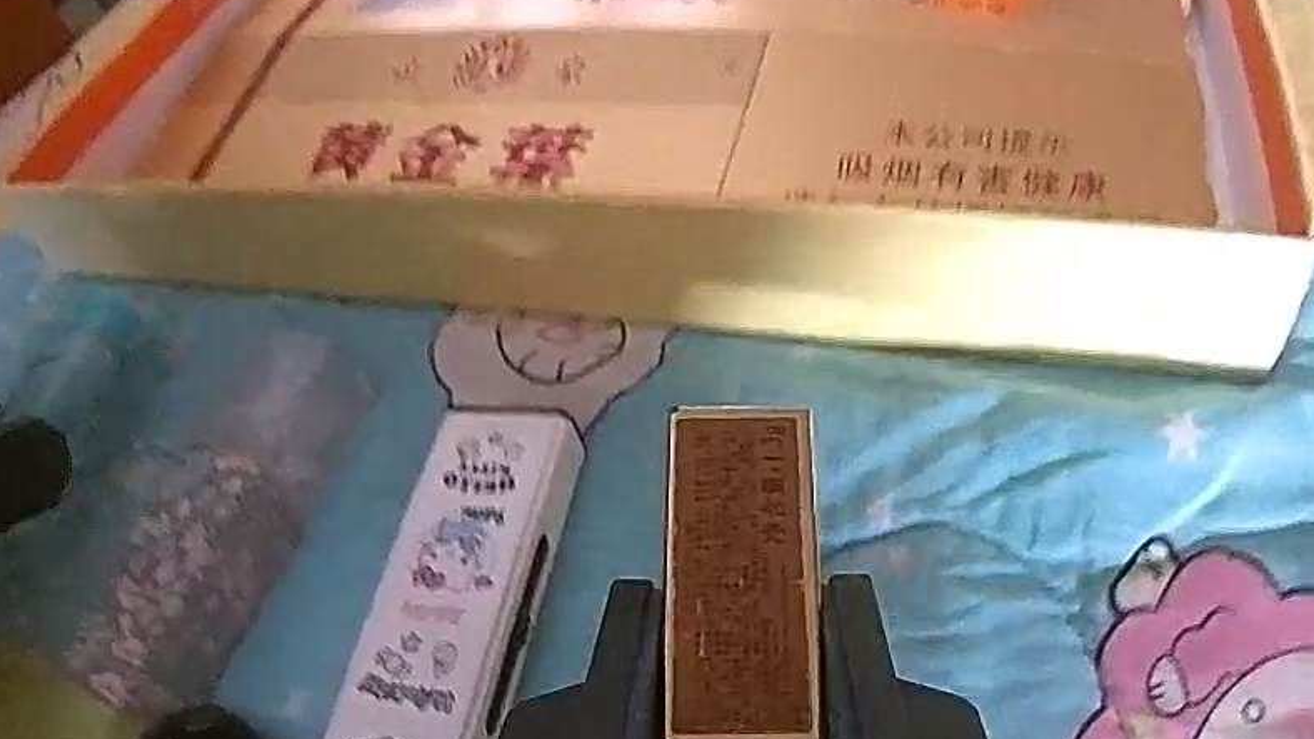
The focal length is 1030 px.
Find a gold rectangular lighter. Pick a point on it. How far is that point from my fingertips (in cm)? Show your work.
Where the fingertips would meet: at (757, 626), depth ≈ 12.9 cm
Gold rectangular lighter: at (744, 552), depth ≈ 11.6 cm
Ahead = object depth - fingertip depth = 11.6 - 12.9 = -1.3 cm
Right of the fingertips ≈ -0.2 cm
Down from the fingertips ≈ -1.2 cm
Straight-line distance = sqrt(ahead^2 + right^2 + down^2) = sqrt((-1.3)^2 + (-0.2)^2 + (-1.2)^2) = 1.8 cm
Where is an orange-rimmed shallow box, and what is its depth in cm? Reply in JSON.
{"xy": [919, 62], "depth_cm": 23.3}
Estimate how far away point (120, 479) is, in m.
0.19
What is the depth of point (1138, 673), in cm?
13.7
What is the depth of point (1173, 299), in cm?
15.7
